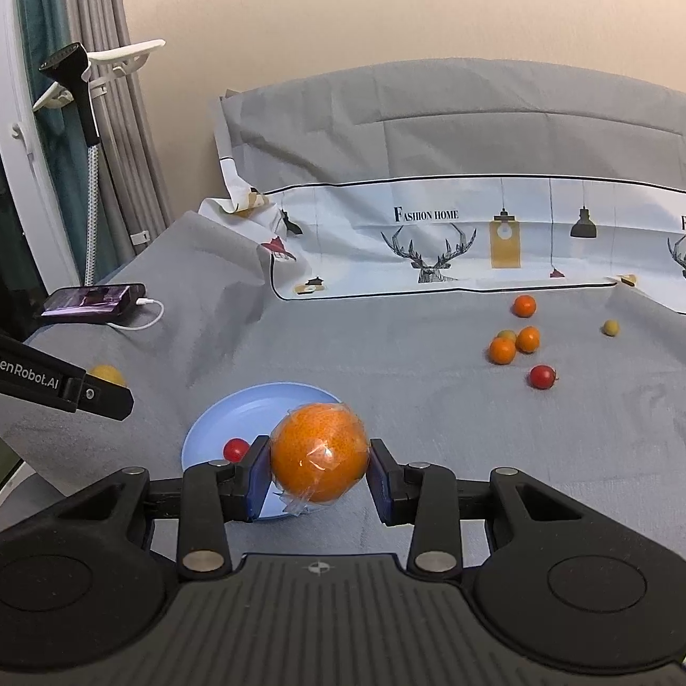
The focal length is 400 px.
Operator: Distance from camera: which is greater, the light blue plate at pixel (249,413) or the orange fruit at pixel (319,446)?
Robot: The light blue plate
Operator: The light blue plate at pixel (249,413) is how far from the grey cloth at pixel (639,427)?
Robot: 50.1 cm
Operator: gripper aperture needed for the orange fruit at pixel (319,446)?
Robot: 3.2 cm
